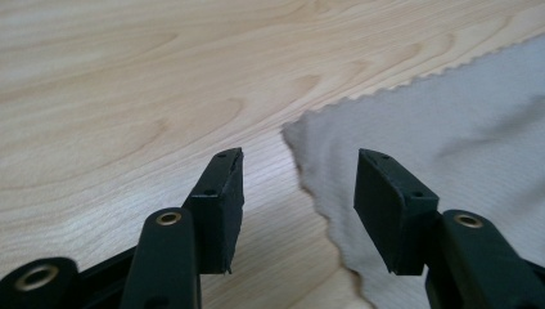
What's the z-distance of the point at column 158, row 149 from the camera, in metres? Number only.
0.137
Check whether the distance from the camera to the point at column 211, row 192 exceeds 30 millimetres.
yes
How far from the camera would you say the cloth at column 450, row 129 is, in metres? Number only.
0.163
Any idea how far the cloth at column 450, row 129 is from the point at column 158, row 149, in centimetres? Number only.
16.3
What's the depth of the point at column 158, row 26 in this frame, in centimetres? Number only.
17.6
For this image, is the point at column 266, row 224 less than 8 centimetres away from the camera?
no
